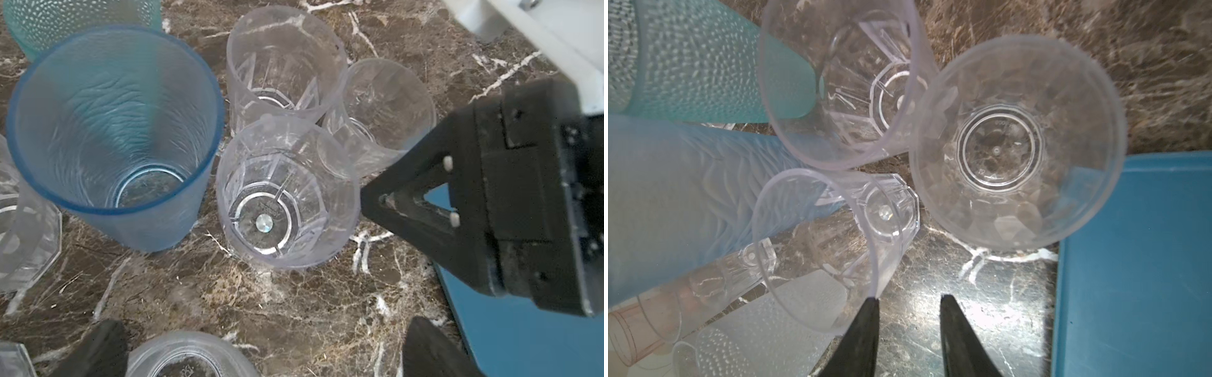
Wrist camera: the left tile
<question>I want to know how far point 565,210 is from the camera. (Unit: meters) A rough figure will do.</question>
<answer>0.11 m</answer>
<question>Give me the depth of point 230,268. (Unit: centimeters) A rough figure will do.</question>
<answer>26 cm</answer>
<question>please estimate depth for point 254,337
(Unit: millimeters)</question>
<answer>255 mm</answer>
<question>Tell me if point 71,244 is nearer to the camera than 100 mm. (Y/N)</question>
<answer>N</answer>
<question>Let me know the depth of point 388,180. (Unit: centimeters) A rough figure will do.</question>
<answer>19 cm</answer>
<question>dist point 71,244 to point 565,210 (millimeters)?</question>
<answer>272 mm</answer>
